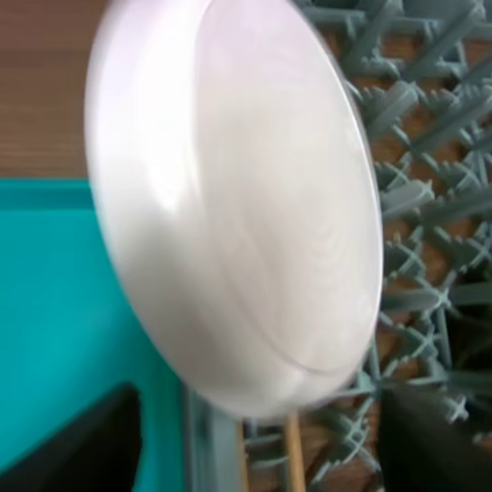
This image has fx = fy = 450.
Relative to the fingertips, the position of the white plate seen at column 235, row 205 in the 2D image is higher.
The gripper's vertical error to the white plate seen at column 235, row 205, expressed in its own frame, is 3.0 centimetres up.
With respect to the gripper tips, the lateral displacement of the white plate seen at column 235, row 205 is 0.6 centimetres to the left.
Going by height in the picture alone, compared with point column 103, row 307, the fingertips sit lower.
